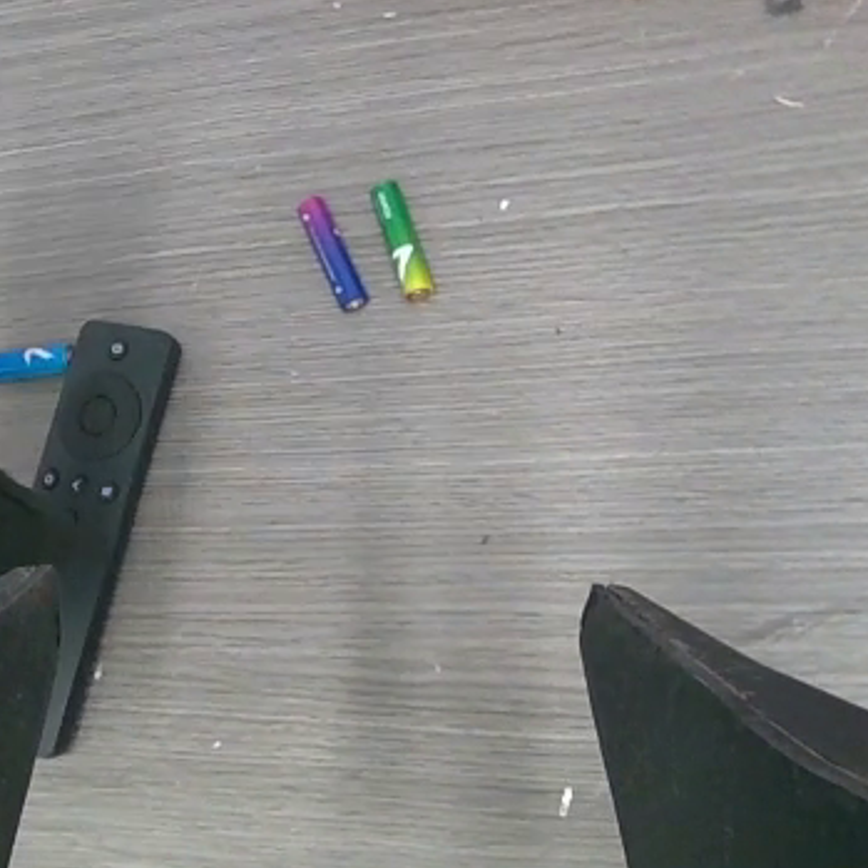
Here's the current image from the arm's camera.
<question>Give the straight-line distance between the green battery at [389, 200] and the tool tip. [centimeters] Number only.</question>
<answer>21.5</answer>
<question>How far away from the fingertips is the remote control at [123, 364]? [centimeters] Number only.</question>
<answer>21.1</answer>
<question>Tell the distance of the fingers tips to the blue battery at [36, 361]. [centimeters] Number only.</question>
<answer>23.6</answer>
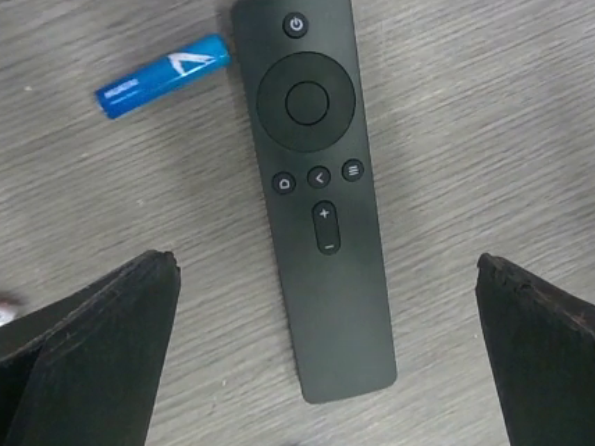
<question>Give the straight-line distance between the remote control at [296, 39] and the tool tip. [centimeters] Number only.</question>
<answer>7.2</answer>
